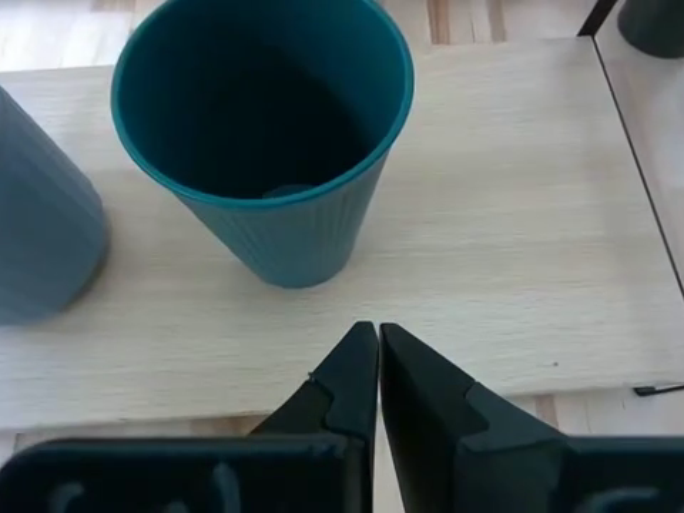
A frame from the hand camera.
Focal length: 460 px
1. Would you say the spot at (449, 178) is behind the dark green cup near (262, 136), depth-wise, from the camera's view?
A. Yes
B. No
A
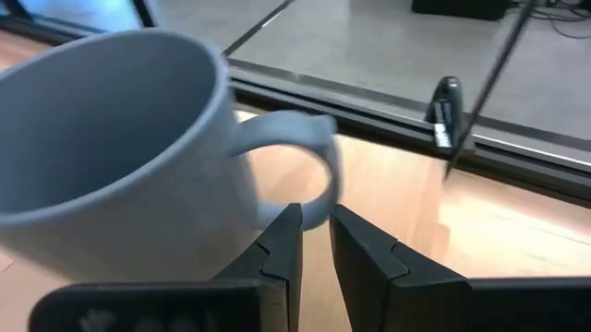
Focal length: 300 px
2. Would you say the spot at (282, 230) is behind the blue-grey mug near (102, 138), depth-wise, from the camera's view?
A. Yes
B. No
B
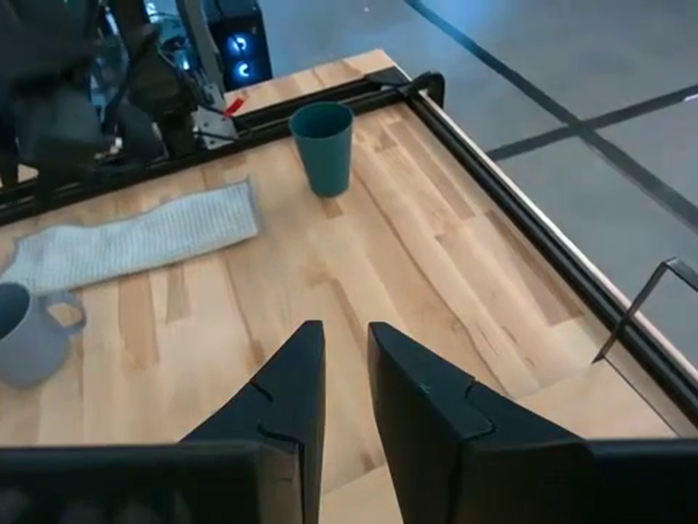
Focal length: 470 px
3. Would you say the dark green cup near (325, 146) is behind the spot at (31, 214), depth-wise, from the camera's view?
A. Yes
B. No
B
